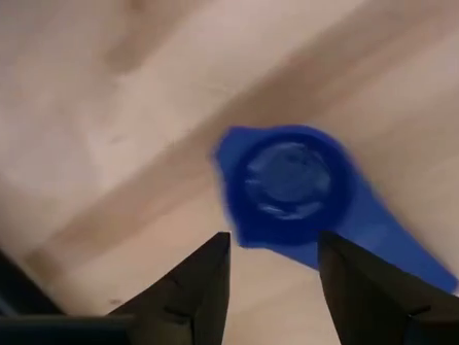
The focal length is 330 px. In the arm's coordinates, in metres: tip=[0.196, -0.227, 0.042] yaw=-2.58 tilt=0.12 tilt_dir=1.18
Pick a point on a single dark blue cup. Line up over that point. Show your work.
Single dark blue cup: pixel (291, 191)
Spot straight below the gripper: (274, 204)
Error right in the picture ~ 0.006 m
Error up in the picture ~ 0.006 m
Picture right, in the arm's axes = (cos(yaw), sin(yaw)) = (cos(-2.58), sin(-2.58)) = (-0.846, -0.533)
Picture up, in the arm's axes = (-sin(yaw), cos(yaw)) = (0.533, -0.846)
Move = error right * picture right + error up * picture up = 0.006 * (-0.846, -0.533) + 0.006 * (0.533, -0.846) = (-0.002, -0.008) m
New position = tip + move = (0.196, -0.227) + (-0.002, -0.008) = (0.194, -0.235) m
Length of the move = sqrt((-0.002)**2 + (-0.008)**2) = 0.008 m
Lined up before moving (within 0.02 m)? 0.008 < 0.02, so yes
